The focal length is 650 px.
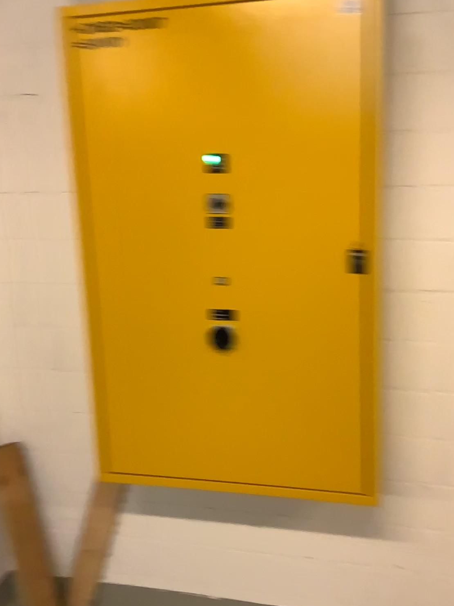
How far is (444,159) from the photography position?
1787 mm

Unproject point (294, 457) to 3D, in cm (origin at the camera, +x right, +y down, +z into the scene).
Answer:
(18, 41, 174)

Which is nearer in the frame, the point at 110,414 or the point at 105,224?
the point at 105,224

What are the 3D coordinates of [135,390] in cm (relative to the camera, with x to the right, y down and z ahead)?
(-25, 24, 182)

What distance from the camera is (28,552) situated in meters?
2.27

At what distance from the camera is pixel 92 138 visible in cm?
169

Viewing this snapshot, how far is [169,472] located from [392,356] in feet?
2.41

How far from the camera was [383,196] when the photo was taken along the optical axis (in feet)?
6.07

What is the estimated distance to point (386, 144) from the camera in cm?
182

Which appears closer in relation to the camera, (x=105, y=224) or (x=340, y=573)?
(x=105, y=224)

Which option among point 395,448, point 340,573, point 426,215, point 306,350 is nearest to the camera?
point 306,350

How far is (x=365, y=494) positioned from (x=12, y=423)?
1.22m

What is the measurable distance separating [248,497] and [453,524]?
0.64m

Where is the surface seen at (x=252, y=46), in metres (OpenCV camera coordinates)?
(0.06, -0.61, 1.54)

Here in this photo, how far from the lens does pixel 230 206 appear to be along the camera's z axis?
5.37 feet

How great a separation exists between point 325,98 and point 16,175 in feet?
3.51

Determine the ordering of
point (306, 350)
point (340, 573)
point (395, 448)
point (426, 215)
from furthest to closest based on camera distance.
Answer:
point (340, 573) > point (395, 448) > point (426, 215) > point (306, 350)

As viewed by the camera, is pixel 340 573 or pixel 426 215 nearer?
pixel 426 215

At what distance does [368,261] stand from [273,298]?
0.38m

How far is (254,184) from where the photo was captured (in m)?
1.61

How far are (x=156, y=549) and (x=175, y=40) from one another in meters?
1.65

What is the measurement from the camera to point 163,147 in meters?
1.65

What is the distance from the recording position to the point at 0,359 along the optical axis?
2.26 m
